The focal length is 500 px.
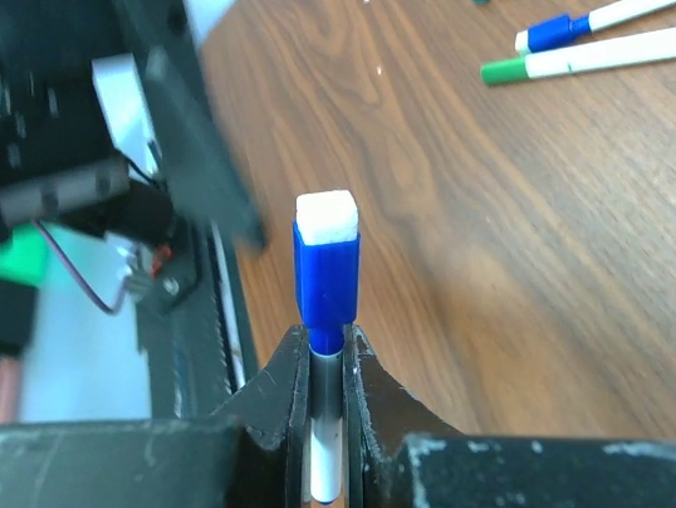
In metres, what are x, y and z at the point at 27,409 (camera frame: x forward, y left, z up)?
(0.671, 0.436, -0.217)

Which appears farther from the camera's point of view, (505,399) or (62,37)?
(505,399)

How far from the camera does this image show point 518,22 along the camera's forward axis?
318 mm

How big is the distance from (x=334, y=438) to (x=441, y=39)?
1.033 feet

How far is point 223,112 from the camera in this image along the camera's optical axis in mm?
556

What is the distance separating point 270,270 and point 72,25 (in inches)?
10.39

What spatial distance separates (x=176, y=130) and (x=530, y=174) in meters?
0.200

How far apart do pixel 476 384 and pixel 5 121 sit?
24.0cm

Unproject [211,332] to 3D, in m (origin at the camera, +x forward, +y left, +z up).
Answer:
(0.436, 0.112, -0.070)

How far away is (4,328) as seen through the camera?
2.386ft

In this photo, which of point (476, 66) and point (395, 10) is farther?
point (395, 10)

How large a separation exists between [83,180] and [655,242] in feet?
0.809

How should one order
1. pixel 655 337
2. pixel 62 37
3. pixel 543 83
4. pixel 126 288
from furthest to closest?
pixel 126 288
pixel 543 83
pixel 655 337
pixel 62 37

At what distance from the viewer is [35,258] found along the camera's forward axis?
80.8 centimetres

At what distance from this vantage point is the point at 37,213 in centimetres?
18.0

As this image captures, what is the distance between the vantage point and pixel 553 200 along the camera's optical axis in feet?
0.871

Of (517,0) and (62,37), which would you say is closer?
(62,37)

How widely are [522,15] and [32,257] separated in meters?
0.805

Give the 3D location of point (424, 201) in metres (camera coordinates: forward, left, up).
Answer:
(0.324, -0.056, 0.034)

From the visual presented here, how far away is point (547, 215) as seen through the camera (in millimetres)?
265

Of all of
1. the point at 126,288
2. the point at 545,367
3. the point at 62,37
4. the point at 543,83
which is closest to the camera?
the point at 62,37

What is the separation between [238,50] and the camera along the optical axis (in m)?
0.577

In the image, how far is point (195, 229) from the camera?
1.657ft
